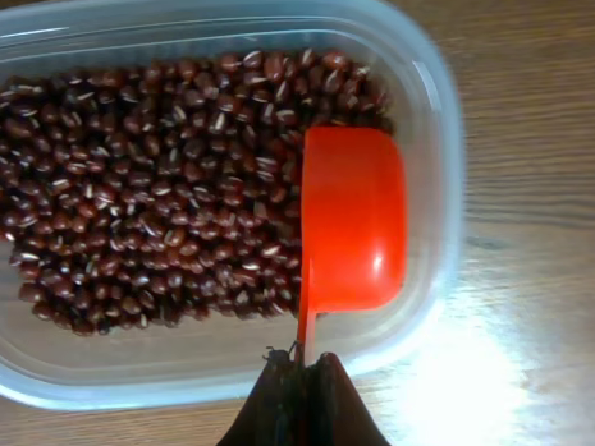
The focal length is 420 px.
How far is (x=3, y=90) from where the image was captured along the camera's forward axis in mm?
126

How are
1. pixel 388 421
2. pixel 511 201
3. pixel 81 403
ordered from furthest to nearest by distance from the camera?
pixel 388 421 → pixel 511 201 → pixel 81 403

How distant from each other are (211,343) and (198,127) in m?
0.120

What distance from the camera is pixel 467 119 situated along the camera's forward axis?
0.606ft

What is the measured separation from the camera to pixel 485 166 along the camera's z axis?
0.627 ft

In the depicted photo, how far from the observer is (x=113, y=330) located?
158mm

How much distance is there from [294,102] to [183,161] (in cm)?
4.2

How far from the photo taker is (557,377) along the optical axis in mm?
226

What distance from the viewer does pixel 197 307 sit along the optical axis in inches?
6.10

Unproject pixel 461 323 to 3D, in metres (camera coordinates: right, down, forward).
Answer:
(0.086, 0.053, 0.215)

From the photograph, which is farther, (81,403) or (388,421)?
(388,421)

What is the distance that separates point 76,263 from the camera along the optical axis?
0.151 m

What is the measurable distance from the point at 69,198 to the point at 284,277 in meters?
0.078

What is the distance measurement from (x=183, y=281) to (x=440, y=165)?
9.8 centimetres

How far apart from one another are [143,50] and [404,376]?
7.74 inches

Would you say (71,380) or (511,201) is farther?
(511,201)

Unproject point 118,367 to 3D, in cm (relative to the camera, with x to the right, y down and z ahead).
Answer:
(-5.9, 4.8, 13.9)

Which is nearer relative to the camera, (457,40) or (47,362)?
(47,362)

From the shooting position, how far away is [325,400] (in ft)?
0.226

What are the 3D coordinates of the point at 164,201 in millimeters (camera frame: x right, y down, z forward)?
(-45, -7, 143)

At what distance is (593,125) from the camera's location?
0.187 metres

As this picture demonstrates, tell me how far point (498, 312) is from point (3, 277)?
218mm

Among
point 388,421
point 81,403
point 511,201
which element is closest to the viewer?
point 81,403
